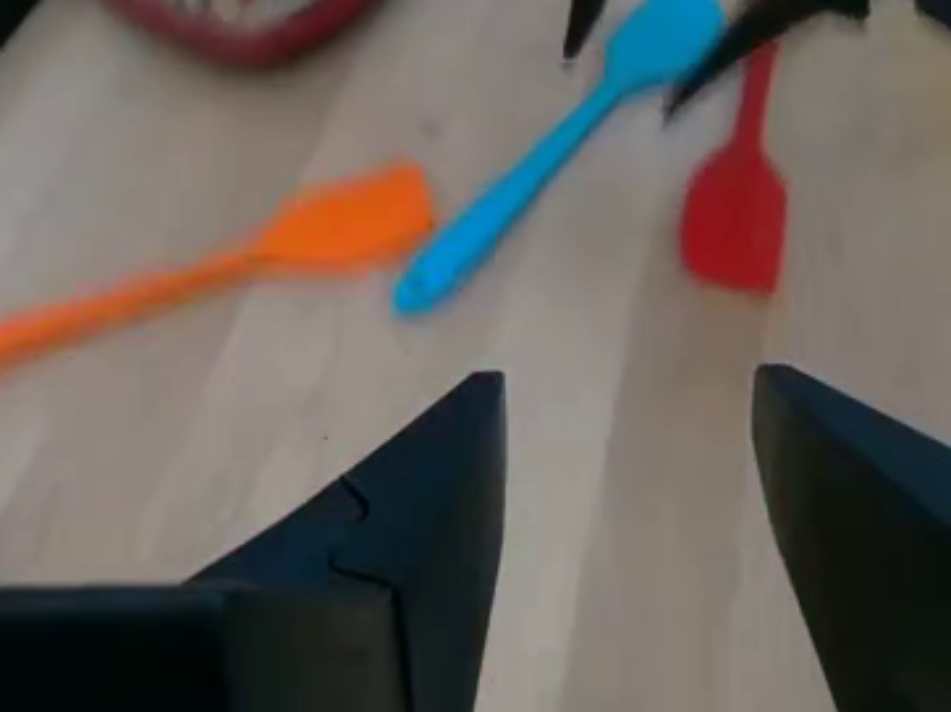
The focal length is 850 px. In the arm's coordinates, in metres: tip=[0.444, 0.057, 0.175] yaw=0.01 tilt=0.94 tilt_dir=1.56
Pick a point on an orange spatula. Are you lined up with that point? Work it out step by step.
Orange spatula: at (148, 289)
Spot straight below the gripper: (564, 639)
Gap right in the image ≈ -0.152 m
Gap up in the image ≈ 0.118 m
Image right, in the arm's axes = (cos(yaw), sin(yaw)) = (cos(0.01), sin(0.01)) = (1.000, 0.010)
Image up, in the arm's axes = (-sin(yaw), cos(yaw)) = (-0.010, 1.000)
Move = gap right · image right + gap up · image up = -0.152 · (1.000, 0.010) + 0.118 · (-0.010, 1.000) = (-0.153, 0.116) m
Target = tip + move = (0.444, 0.057) + (-0.153, 0.116) = (0.291, 0.173) m
Distance to move = √((-0.153)² + 0.116²) = 0.192 m
Lined up (within 0.02 m)? 0.192 ≥ 0.02, so no
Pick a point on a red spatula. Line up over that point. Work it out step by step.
Red spatula: at (740, 189)
Spot straight below the gripper: (564, 639)
Gap right in the image ≈ 0.073 m
Gap up in the image ≈ 0.164 m
Image right, in the arm's axes = (cos(yaw), sin(yaw)) = (cos(0.01), sin(0.01)) = (1.000, 0.010)
Image up, in the arm's axes = (-sin(yaw), cos(yaw)) = (-0.010, 1.000)
Move = gap right · image right + gap up · image up = 0.073 · (1.000, 0.010) + 0.164 · (-0.010, 1.000) = (0.071, 0.165) m
Target = tip + move = (0.444, 0.057) + (0.071, 0.165) = (0.515, 0.222) m
Distance to move = √(0.071² + 0.165²) = 0.180 m
Lined up to begin with (within 0.02 m)? 0.180 ≥ 0.02, so no
